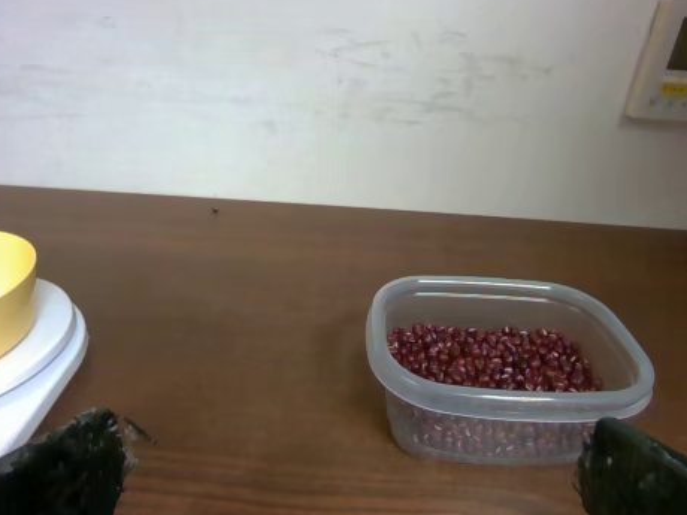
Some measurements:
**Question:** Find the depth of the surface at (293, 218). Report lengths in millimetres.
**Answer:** 590

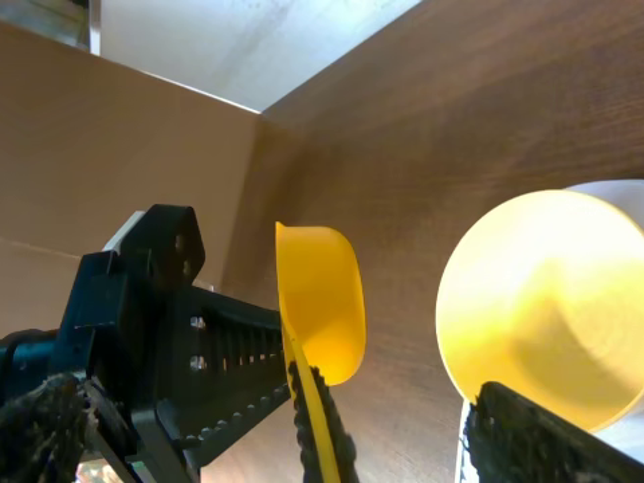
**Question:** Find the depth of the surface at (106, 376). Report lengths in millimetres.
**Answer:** 143

